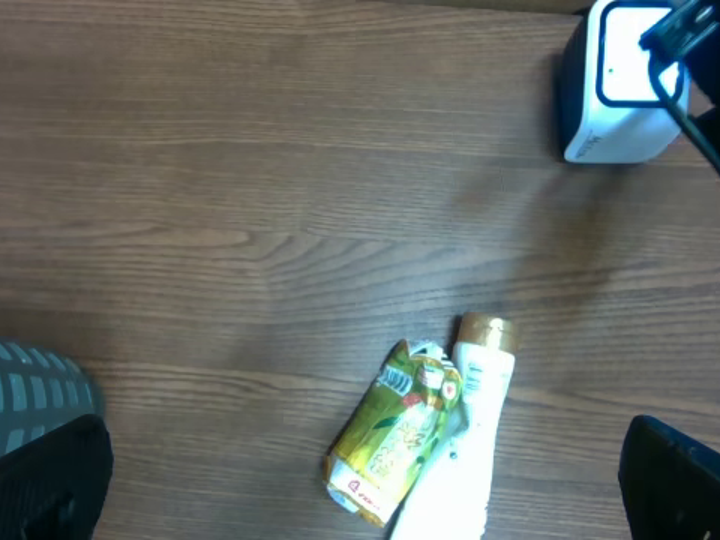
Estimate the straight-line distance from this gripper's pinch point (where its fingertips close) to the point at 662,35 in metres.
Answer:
0.264

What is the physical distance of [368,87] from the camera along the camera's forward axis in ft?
1.555

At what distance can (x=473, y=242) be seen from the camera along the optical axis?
0.442 meters

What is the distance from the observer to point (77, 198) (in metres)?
0.445

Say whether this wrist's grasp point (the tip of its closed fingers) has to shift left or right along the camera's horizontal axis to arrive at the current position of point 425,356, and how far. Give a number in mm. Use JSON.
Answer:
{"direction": "right", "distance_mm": 51}

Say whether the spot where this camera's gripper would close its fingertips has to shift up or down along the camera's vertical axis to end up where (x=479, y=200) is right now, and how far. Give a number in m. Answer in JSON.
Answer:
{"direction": "up", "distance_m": 0.099}

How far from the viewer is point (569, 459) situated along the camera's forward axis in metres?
0.403

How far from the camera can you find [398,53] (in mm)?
483

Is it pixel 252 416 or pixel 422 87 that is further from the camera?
pixel 422 87

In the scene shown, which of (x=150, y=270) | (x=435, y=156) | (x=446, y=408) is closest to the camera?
(x=446, y=408)

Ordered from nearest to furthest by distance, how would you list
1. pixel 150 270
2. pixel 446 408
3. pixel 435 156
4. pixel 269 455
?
pixel 446 408
pixel 269 455
pixel 150 270
pixel 435 156

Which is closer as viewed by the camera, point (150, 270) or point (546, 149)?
point (150, 270)

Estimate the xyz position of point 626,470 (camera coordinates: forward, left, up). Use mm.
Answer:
(86, -47, -36)

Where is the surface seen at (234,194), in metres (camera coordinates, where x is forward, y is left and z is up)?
(0.448, 0.115, 0.070)

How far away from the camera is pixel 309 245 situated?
43.9 centimetres

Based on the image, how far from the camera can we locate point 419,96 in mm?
473

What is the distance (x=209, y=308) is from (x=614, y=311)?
35.7cm

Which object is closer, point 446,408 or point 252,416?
point 446,408

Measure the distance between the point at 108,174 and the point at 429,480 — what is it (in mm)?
388

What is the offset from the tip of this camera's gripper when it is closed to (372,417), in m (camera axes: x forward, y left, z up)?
(0.280, -0.011, -0.080)

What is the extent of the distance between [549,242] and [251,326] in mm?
278

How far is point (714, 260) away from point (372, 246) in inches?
12.34

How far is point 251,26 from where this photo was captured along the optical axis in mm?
487

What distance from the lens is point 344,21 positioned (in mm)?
489

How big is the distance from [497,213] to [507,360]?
0.142 meters

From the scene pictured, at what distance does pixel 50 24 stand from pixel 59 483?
1.833 feet

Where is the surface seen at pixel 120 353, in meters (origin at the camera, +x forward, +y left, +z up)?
(0.416, 0.206, -0.072)
